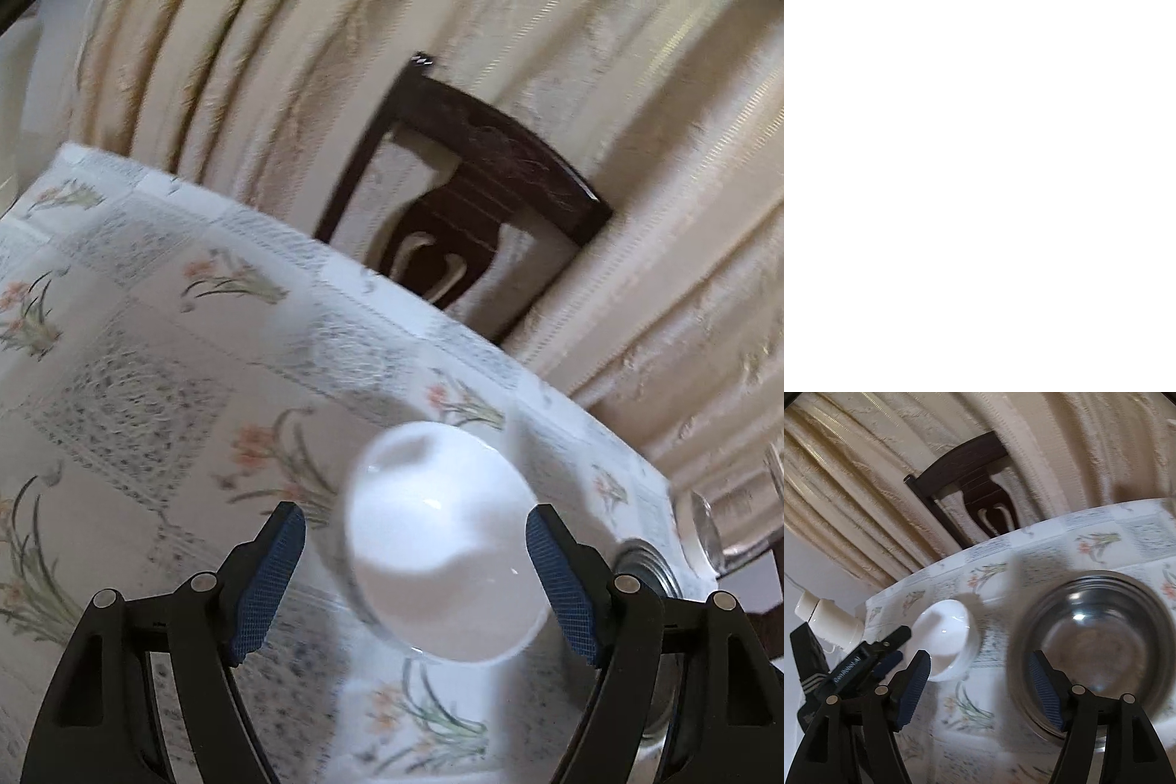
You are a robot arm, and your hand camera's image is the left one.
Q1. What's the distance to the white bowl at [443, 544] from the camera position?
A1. 0.184 m

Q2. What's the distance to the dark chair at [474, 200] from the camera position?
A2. 0.488 m

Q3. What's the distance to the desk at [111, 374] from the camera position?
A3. 0.158 m

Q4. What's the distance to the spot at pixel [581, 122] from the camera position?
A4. 0.388 m

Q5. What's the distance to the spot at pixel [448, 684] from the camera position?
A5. 0.147 m

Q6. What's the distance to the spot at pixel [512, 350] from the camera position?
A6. 0.544 m

